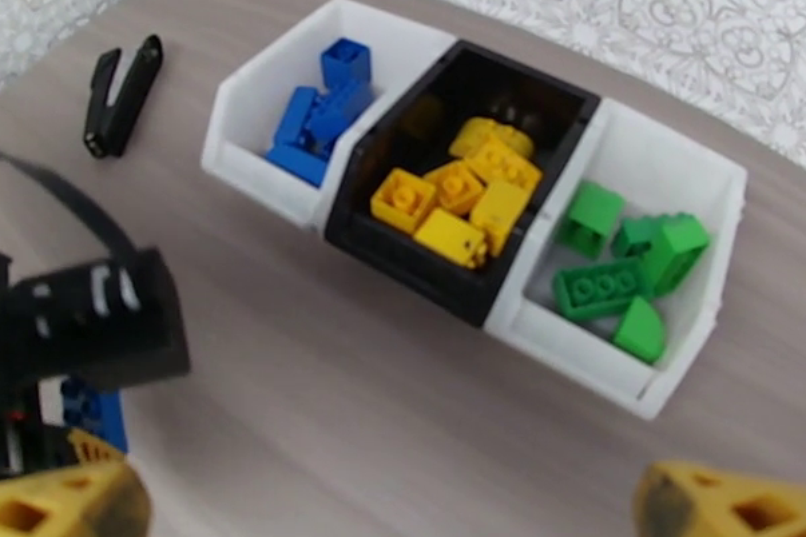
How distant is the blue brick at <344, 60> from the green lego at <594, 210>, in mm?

About 242 mm.

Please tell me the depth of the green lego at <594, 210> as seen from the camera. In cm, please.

About 37 cm.

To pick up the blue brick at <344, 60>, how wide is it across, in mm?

About 43 mm.

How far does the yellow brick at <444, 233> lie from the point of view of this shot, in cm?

About 36 cm.

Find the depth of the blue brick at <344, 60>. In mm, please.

About 463 mm.

